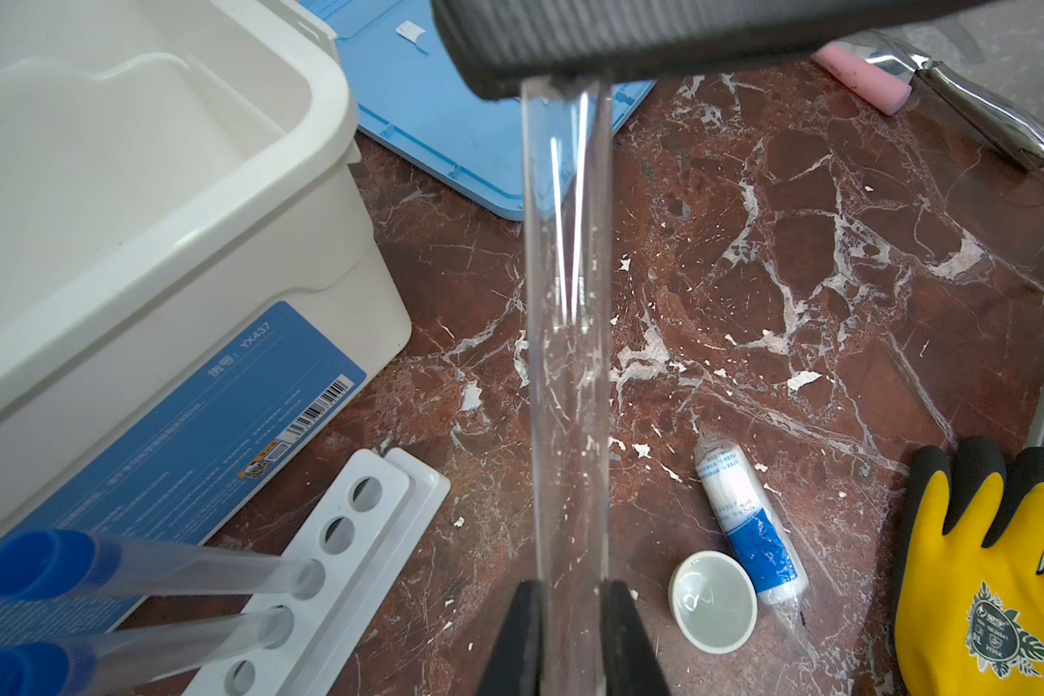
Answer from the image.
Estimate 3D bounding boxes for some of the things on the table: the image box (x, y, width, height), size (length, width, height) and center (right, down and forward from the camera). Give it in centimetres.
1. small white cup: [668, 551, 89, 103], [4.4, 4.3, 3.5], [10.4, 13.5, 22.1] cm

